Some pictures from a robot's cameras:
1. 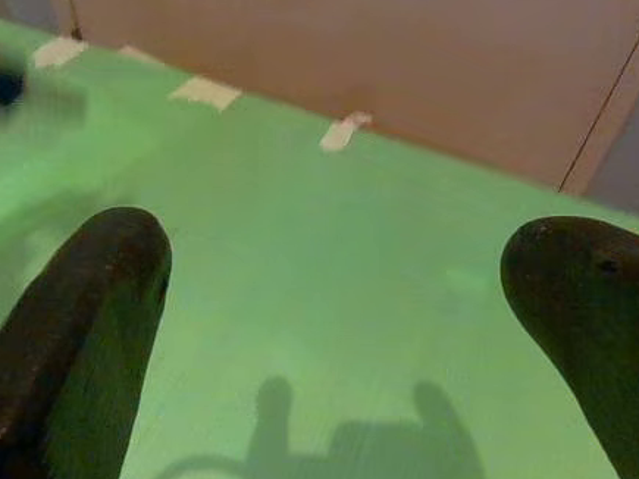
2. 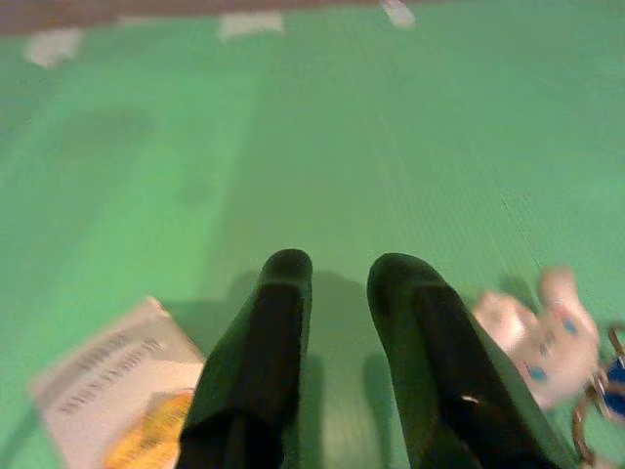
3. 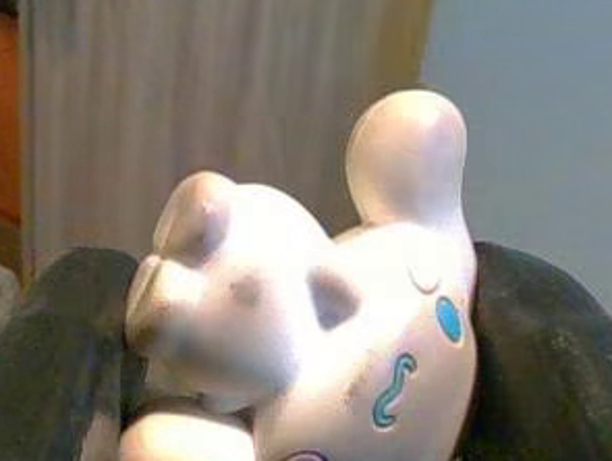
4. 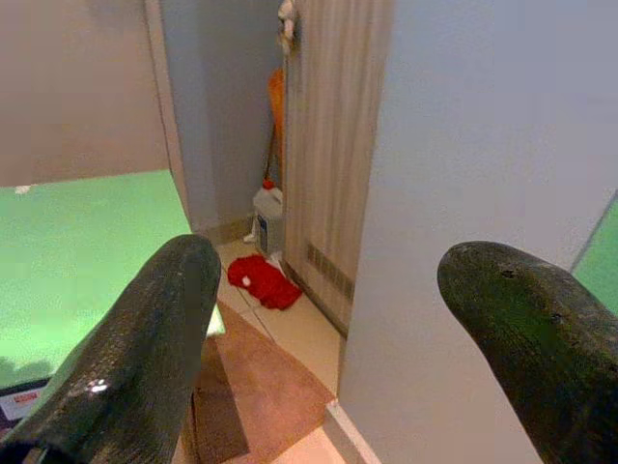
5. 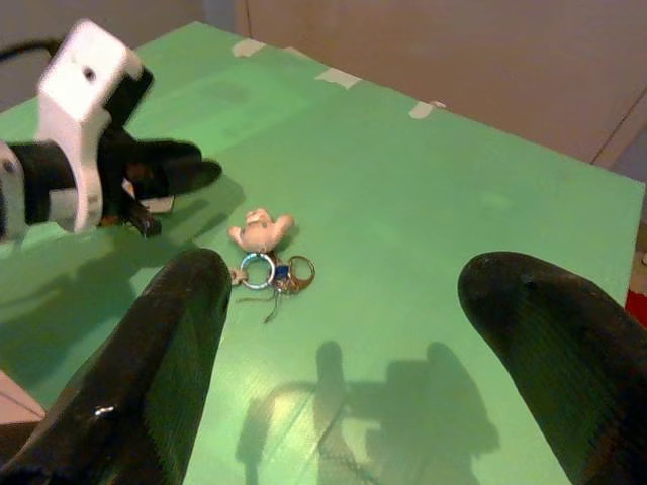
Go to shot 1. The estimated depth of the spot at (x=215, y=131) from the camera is 44 cm.
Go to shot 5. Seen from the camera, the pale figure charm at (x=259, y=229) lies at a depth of 31 cm.
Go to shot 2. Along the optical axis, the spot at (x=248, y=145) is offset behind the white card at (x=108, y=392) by 8 cm.
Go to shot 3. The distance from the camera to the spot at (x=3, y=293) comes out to 111 cm.
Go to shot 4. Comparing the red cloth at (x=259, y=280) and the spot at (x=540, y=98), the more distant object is the red cloth at (x=259, y=280).
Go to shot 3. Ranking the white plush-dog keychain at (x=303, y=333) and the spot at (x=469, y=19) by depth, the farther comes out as the spot at (x=469, y=19).
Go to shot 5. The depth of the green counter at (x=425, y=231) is 36 cm.
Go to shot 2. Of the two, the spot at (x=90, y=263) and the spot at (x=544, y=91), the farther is the spot at (x=544, y=91).
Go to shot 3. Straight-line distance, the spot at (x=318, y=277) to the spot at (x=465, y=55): 50 cm.
